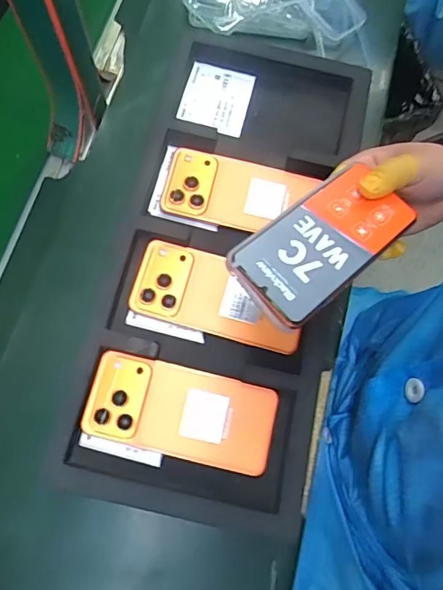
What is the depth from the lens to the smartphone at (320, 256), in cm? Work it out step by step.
Opposite edges: (259, 307), (394, 193)
Physical size across the view ≈ 14.4 cm
Size in pixels = √((394 - 259)² + (307 - 193)²) = 177 px
Focal length ≈ 460 px
Depth = focal length · physical size / size in pixels = 460 · 14.4 / 177 = 37.4 cm
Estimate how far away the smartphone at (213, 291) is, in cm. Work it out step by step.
Opposite edges: (133, 284), (300, 331)
Physical size across the view ≈ 16.4 cm
Size in pixels = √((300 - 133)² + (331 - 284)²) = 173 px
Depth = focal length · physical size / size in pixels = 460 · 16.4 / 173 = 43.6 cm
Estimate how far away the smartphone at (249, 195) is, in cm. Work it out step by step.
Opposite edges: (174, 152), (317, 186)
Physical size across the view ≈ 14.9 cm
Size in pixels = √((317 - 174)² + (186 - 152)²) = 147 px
Depth = focal length · physical size / size in pixels = 460 · 14.9 / 147 = 46.6 cm
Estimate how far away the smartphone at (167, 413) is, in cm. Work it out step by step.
Opposite edges: (89, 391), (272, 436)
Physical size across the view ≈ 16.6 cm
Size in pixels = √((272 - 89)² + (436 - 391)²) = 188 px
Depth = focal length · physical size / size in pixels = 460 · 16.6 / 188 = 40.6 cm
